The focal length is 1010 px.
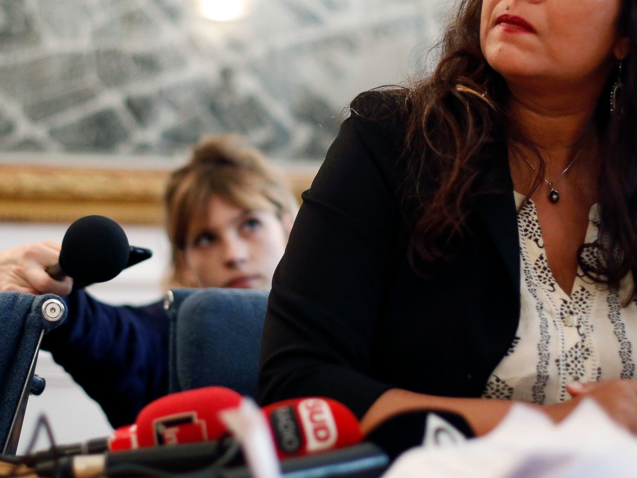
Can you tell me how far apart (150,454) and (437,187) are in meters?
0.59

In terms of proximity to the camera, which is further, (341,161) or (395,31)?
(395,31)

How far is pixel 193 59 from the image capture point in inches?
111

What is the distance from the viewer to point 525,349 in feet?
4.08

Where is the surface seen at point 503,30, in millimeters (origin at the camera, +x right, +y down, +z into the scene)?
(245, -276, 1341)

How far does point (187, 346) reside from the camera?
5.21 feet

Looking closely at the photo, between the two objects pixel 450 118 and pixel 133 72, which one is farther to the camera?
pixel 133 72

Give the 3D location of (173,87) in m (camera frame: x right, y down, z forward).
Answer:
(-0.41, -0.43, 2.81)

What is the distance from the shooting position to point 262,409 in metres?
0.89

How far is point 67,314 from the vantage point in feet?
4.88

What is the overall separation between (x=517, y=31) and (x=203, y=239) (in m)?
1.03

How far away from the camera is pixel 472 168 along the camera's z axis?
1296mm

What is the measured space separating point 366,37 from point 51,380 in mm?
1327

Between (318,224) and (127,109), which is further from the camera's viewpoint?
(127,109)

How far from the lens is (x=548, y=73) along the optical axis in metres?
1.36

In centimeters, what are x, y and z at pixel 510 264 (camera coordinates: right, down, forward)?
(23, 3, 124)

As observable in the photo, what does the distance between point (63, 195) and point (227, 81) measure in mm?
563

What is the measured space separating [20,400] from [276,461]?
733 millimetres

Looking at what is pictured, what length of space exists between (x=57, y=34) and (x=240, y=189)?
2.98 ft

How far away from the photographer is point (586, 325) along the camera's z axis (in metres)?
1.30

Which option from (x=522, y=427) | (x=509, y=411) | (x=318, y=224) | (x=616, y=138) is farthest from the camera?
(x=616, y=138)

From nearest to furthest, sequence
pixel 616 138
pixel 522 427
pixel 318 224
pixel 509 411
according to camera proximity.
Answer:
pixel 522 427
pixel 509 411
pixel 318 224
pixel 616 138

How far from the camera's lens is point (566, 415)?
103 centimetres
